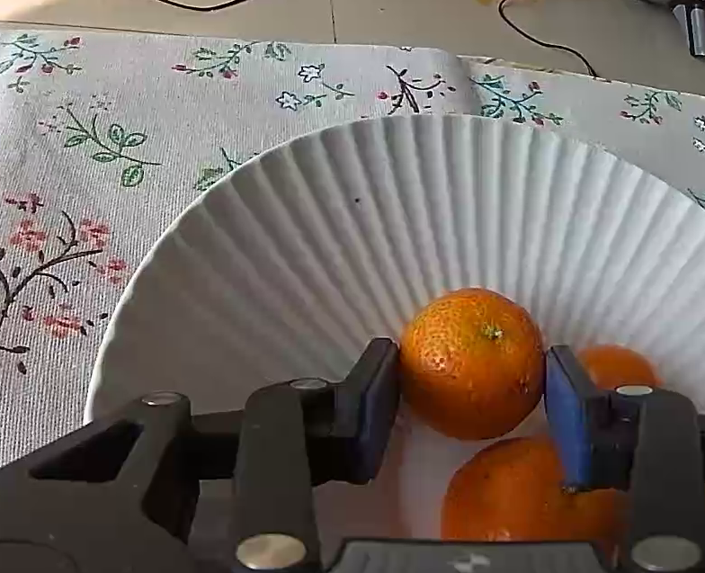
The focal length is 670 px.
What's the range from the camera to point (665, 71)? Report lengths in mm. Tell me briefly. 977 millimeters, roughly.
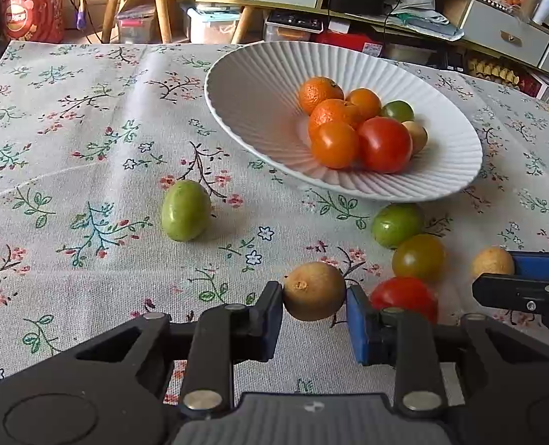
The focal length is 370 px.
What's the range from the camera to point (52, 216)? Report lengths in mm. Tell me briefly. 194 millimeters, roughly.
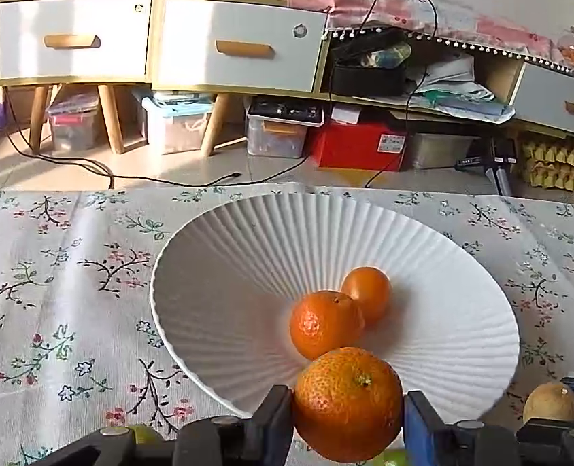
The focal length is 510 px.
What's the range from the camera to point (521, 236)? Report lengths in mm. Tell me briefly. 437 millimeters, roughly.
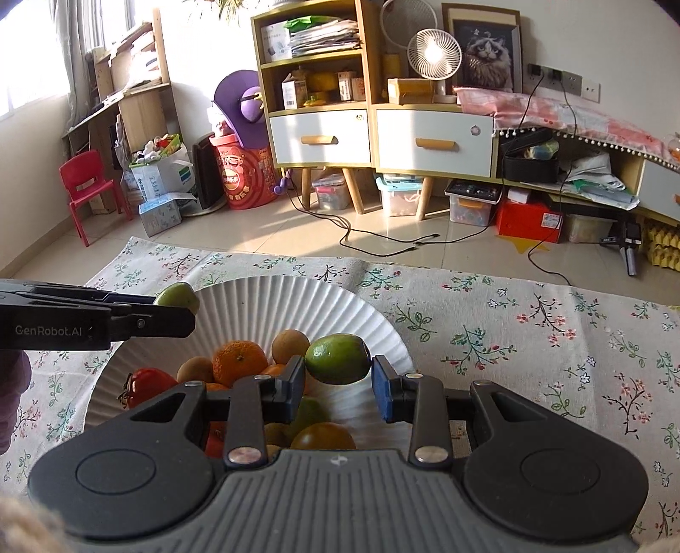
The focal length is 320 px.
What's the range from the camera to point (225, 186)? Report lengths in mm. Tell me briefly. 1268 millimeters, roughly.
